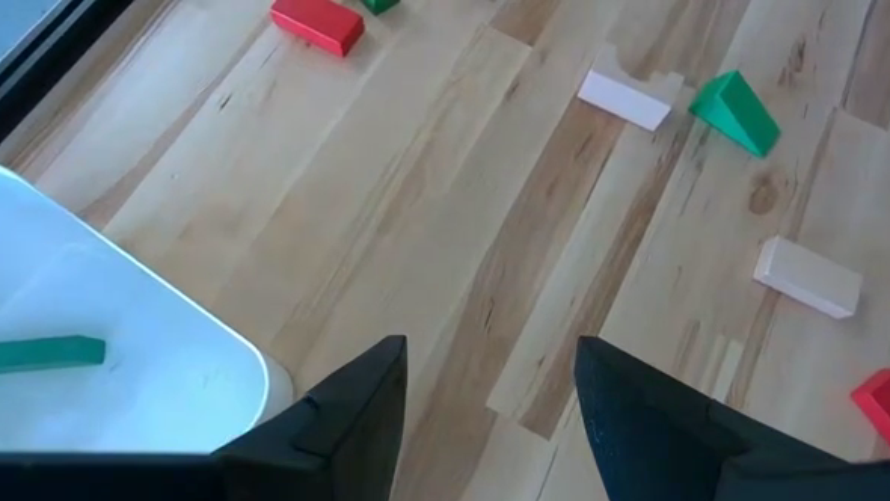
### If x increases rightward in the image, is the image x of the plain wooden block located at x=794, y=270 minus the image x of the red block located at x=332, y=30 negative or positive?
positive

### Which edge of the photo, left or right, is the plain wooden block located at x=794, y=270 nearer to?
right

### In the unaltered camera image, is the green block located at x=727, y=106 to the left or right of the gripper?
right

### If the image centre were the origin and the x-axis pointed right, would the green block located at x=727, y=106's x value be positive or negative?
positive

### Going from the top of the image toward the bottom, which do you get to later: the plain wooden block located at x=794, y=270 or the green block located at x=727, y=106?
the plain wooden block

### Treating the image as a 2D array with row 0 at the bottom, is the plain wooden block located at x=794, y=270 in a lower-numbered row than the red block located at x=332, y=30?
yes

